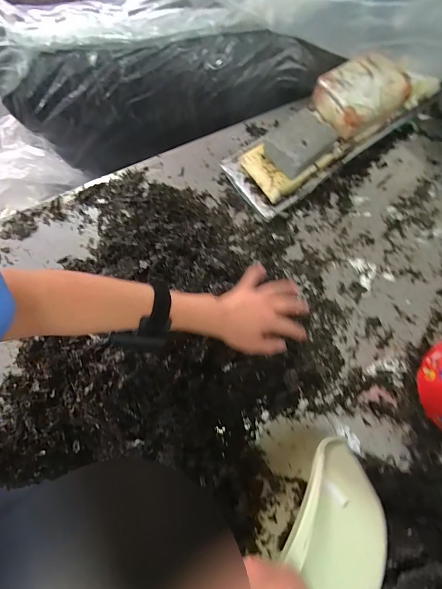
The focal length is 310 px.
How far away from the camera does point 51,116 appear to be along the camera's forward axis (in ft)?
2.212

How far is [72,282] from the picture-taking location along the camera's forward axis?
11.80 inches

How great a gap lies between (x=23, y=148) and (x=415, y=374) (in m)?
1.303

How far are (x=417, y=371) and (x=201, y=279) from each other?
0.386 metres

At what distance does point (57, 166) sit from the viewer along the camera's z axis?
107.2 centimetres

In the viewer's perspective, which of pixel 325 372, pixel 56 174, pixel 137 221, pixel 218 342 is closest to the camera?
pixel 218 342

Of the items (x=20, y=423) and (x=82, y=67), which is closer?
(x=20, y=423)

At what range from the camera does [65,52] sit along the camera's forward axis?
60.0 cm

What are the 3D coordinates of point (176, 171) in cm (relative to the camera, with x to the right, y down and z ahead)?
(-8.9, -24.8, 63.2)

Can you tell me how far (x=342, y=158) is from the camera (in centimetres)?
61.6

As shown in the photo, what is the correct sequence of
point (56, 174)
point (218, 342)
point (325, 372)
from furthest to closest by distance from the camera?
point (56, 174) > point (325, 372) > point (218, 342)

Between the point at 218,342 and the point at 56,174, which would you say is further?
the point at 56,174

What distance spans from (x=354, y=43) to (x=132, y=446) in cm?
78.8

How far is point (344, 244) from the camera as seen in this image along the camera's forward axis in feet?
1.934

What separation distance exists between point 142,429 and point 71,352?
164 mm

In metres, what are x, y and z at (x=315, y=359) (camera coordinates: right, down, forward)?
(0.157, 0.108, 0.523)

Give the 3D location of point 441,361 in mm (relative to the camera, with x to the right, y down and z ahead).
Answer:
(335, 102, 478)

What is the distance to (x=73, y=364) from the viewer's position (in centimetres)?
48.5

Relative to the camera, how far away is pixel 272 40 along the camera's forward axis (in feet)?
1.989

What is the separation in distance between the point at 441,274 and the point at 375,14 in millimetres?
468

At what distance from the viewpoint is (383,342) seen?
534mm

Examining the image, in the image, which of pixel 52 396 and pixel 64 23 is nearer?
pixel 52 396

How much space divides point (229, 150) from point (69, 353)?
48.5 cm
